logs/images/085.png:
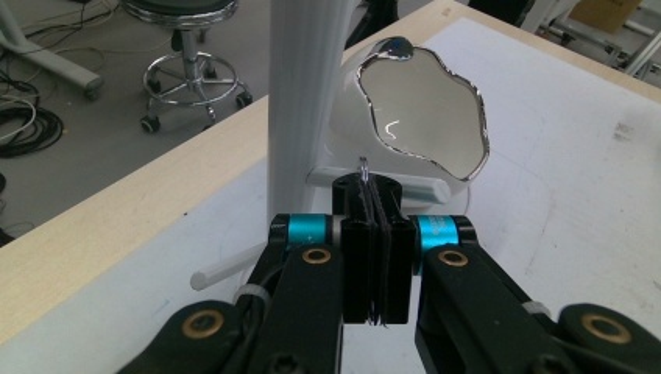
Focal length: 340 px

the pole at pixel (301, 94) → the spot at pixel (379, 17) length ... 150.0cm
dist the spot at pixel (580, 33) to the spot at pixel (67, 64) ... 286.0cm
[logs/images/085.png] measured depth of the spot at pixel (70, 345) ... 19.1cm
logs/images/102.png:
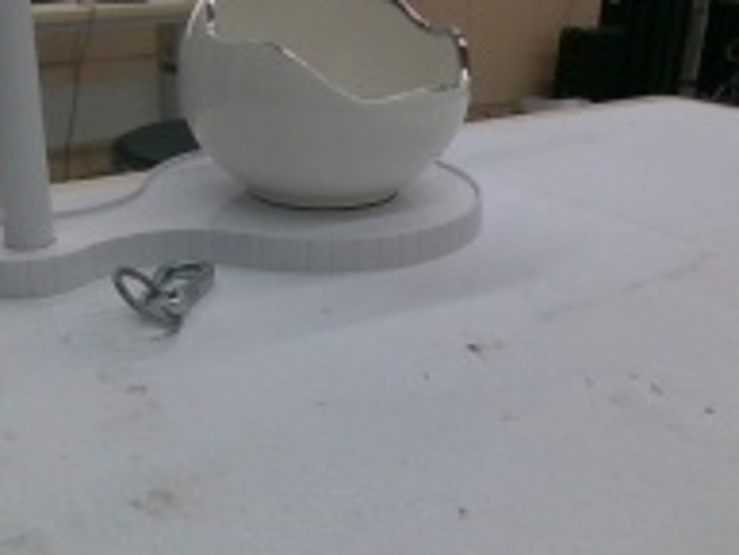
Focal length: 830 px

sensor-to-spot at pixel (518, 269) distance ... 36.7cm
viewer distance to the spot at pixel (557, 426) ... 24.6cm
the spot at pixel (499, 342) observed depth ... 29.8cm
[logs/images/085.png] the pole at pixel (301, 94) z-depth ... 9.6cm
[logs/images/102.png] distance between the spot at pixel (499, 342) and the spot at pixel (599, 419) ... 5.4cm
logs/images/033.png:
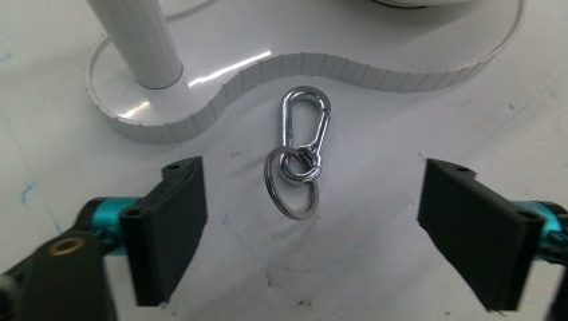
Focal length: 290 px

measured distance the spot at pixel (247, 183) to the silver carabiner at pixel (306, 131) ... 3.7cm
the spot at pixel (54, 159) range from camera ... 11.7cm
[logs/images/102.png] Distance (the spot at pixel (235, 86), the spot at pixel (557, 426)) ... 19.1cm
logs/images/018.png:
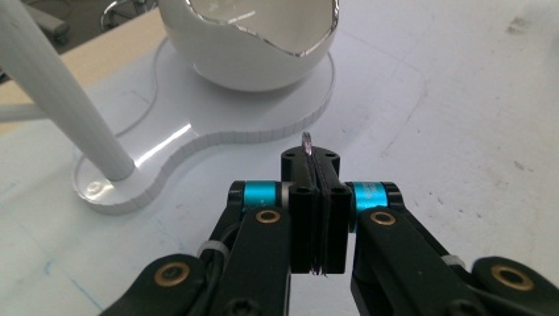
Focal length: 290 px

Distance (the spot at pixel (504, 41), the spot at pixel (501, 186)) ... 23.3cm
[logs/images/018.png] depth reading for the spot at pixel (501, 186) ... 23.5cm
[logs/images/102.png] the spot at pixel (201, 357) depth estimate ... 27.1cm
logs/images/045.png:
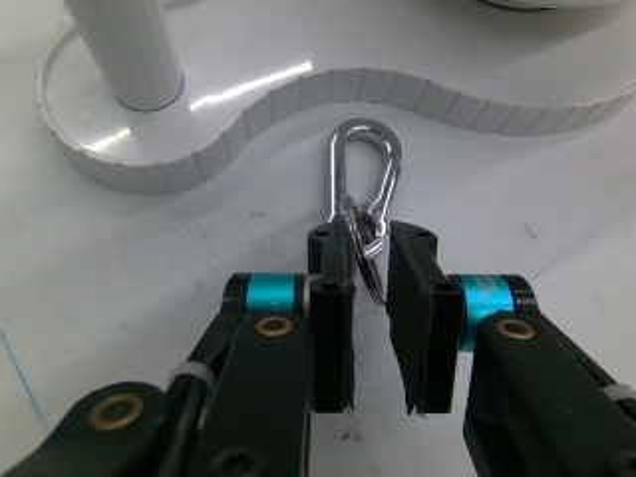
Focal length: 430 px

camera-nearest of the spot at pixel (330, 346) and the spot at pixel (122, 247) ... the spot at pixel (330, 346)
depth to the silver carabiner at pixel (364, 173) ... 13.6cm
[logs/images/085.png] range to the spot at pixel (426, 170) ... 21.4cm
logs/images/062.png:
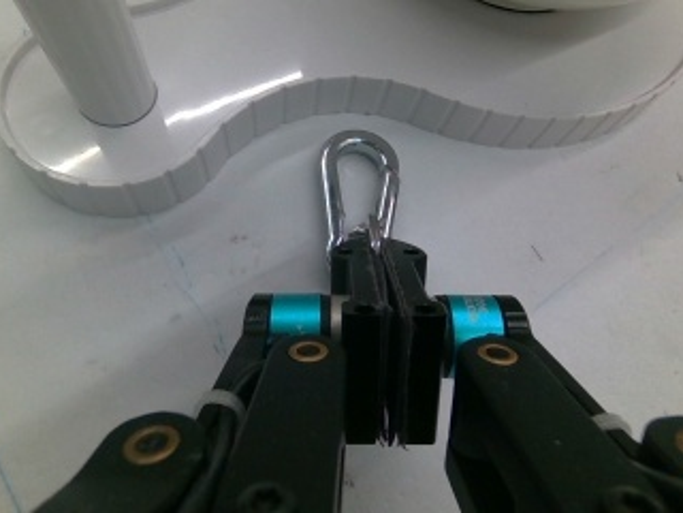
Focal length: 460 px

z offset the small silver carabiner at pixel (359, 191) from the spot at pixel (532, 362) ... 6.7cm
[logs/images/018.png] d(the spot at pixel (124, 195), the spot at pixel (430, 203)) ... 22.1cm
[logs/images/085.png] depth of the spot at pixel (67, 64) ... 119.7cm
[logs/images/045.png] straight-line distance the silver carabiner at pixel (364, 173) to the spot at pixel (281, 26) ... 5.3cm
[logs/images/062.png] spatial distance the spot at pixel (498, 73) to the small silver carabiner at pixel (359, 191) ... 5.7cm
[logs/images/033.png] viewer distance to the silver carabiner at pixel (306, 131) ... 13.5cm
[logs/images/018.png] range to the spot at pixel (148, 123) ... 21.9cm
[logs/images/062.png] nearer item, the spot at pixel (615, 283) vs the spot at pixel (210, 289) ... the spot at pixel (210, 289)
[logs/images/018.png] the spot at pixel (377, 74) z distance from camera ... 29.9cm
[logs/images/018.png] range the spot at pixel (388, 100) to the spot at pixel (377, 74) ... 3.8cm
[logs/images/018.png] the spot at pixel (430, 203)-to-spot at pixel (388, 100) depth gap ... 5.9cm
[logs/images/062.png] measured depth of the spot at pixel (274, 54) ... 13.0cm
